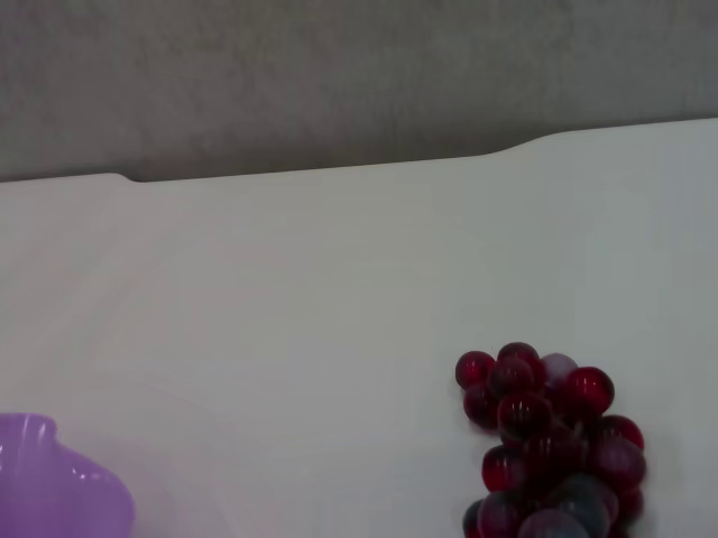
Find the depth of the grape located at (550, 438). Answer in mm. Write numbers in words.
Two hundred forty-four millimetres.
please estimate depth for the point at (20, 353)
Answer in mm. Write numbers in words.
Four hundred fifty-one millimetres.
Is the point at (166, 138) less than 1000 millimetres out from the lens?
Yes.
